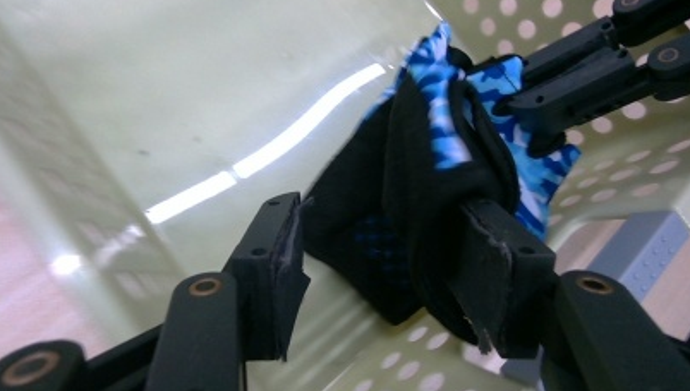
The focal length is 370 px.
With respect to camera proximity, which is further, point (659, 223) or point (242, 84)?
point (242, 84)

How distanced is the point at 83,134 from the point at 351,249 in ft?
0.40

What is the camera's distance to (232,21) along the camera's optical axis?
183 millimetres

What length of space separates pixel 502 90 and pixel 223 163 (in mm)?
121

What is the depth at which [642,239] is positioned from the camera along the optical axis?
11.3 centimetres

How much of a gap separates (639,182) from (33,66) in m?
0.25

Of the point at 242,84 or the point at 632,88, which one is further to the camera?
the point at 242,84

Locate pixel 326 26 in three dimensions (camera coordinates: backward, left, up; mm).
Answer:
(-195, 9, 89)

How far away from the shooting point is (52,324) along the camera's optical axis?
13.9 centimetres

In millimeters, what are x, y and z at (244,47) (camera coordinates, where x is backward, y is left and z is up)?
(-181, 49, 73)

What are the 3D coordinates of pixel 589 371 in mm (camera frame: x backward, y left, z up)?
(-53, -35, -25)

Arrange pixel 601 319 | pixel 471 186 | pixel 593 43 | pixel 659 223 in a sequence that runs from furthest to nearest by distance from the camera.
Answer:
pixel 593 43, pixel 659 223, pixel 471 186, pixel 601 319

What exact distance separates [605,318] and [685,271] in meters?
0.23

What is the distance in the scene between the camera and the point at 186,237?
15.4cm

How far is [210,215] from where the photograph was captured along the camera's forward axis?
15.8cm

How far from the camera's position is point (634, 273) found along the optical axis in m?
0.11

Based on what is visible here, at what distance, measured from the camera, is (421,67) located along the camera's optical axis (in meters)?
0.12

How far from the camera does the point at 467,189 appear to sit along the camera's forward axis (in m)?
0.09

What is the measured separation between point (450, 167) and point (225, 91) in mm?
122

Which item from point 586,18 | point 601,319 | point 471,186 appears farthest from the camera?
point 586,18

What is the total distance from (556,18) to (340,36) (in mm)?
105

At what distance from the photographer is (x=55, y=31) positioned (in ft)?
0.53

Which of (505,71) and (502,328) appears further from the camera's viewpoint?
(505,71)
